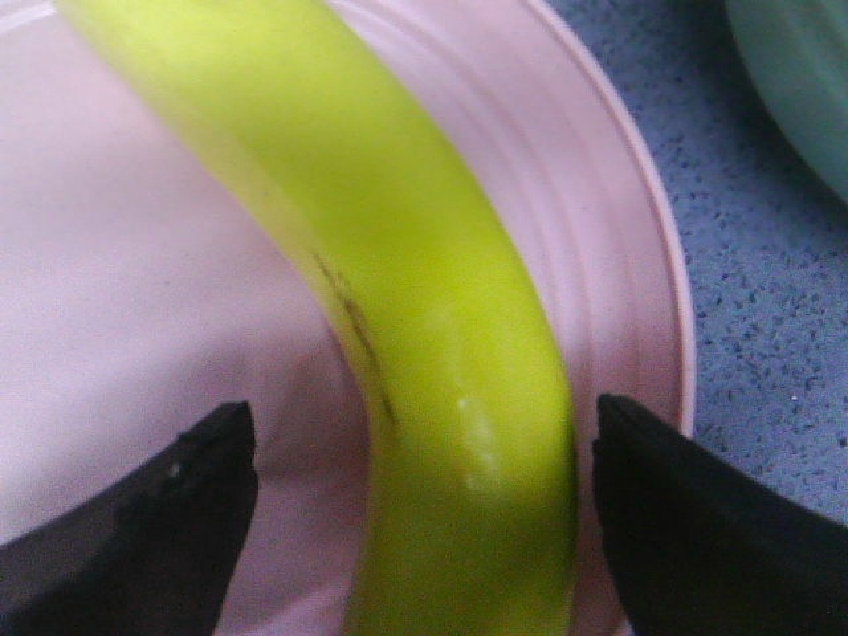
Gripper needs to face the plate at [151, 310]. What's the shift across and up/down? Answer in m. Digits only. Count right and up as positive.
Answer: (-0.056, 0.020)
